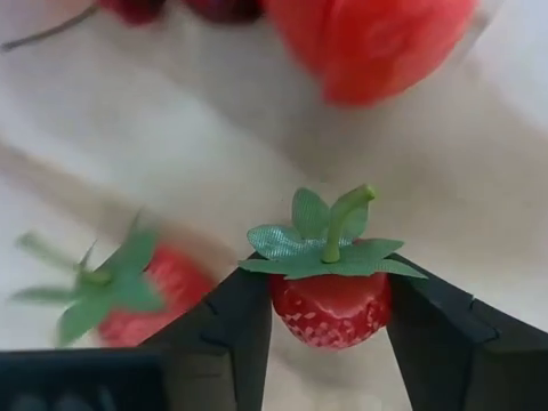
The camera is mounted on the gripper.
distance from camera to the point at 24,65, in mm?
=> I'd say 115 mm.
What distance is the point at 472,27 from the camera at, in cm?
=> About 9.0 cm.
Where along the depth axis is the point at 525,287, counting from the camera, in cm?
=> About 10.7 cm.
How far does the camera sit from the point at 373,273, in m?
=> Maybe 0.088 m.
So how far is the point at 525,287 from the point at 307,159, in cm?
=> ~7.7 cm
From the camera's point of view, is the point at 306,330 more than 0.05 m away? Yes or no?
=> Yes
